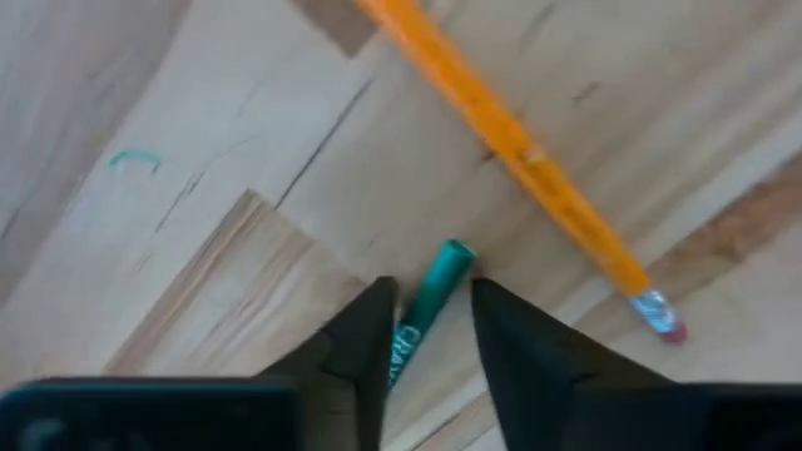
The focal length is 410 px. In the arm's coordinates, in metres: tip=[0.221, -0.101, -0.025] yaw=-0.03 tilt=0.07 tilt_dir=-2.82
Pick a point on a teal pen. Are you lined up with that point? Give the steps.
Teal pen: at (449, 268)
Going straight down, the gripper lands at: (441, 300)
Offset right in the picture ≈ 0.000 m
Offset up in the picture ≈ 0.019 m
Picture right, in the arm's axes = (cos(yaw), sin(yaw)) = (cos(-0.03), sin(-0.03)) = (1.000, -0.030)
Picture up, in the arm's axes = (-sin(yaw), cos(yaw)) = (0.030, 1.000)
Move = offset right × picture right + offset up × picture up = 0.000 × (1.000, -0.030) + 0.019 × (0.030, 1.000) = (0.001, 0.019) m
Goal = tip + move = (0.221, -0.101) + (0.001, 0.019) = (0.222, -0.082) m
Length of the move = √(0.001² + 0.019²) = 0.019 m
Lined up (within 0.02 m)? 0.019 < 0.02, so yes
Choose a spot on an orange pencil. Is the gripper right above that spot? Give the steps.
Orange pencil: at (405, 20)
Going straight down, the gripper lands at: (441, 300)
Offset right in the picture ≈ -0.009 m
Offset up in the picture ≈ 0.066 m
Picture right, in the arm's axes = (cos(yaw), sin(yaw)) = (cos(-0.03), sin(-0.03)) = (1.000, -0.030)
Picture up, in the arm's axes = (-sin(yaw), cos(yaw)) = (0.030, 1.000)
Move = offset right × picture right + offset up × picture up = -0.009 × (1.000, -0.030) + 0.066 × (0.030, 1.000) = (-0.007, 0.066) m
Goal = tip + move = (0.221, -0.101) + (-0.007, 0.066) = (0.214, -0.035) m
Length of the move = √((-0.007)² + 0.066²) = 0.066 m
Lined up (within 0.02 m)? 0.066 ≥ 0.02, so no
